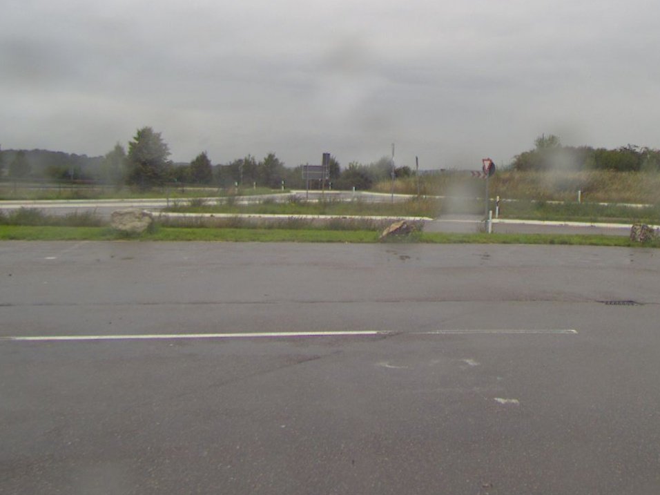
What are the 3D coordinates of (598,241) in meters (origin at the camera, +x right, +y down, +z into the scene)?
(5.91, -0.14, 14.72)

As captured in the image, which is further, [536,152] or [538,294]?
[536,152]

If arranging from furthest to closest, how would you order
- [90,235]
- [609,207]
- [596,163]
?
[596,163], [609,207], [90,235]

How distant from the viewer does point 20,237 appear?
13828 mm

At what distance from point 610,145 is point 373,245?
186ft

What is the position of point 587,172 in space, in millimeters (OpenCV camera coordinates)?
(22310, -6286, 57721)

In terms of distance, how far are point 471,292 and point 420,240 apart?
6.43 metres

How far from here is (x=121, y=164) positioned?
2362 inches

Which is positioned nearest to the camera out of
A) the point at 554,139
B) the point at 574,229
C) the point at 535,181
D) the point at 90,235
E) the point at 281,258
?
the point at 281,258

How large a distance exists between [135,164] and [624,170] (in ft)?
139

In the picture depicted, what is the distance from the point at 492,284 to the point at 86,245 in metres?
7.45

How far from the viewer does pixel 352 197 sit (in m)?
42.2

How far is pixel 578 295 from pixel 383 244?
6922 mm

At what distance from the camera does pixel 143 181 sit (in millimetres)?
58489

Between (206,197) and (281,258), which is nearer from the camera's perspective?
(281,258)

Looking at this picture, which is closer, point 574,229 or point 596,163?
point 574,229

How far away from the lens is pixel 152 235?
14.8 meters

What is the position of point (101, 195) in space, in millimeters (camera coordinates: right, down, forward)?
(-16057, -3608, 48471)

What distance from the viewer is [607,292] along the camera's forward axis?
915 cm

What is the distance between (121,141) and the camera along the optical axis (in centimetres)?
7147

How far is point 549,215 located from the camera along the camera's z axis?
1330 inches

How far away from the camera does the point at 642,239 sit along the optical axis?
49.9ft

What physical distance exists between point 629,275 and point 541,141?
6372cm
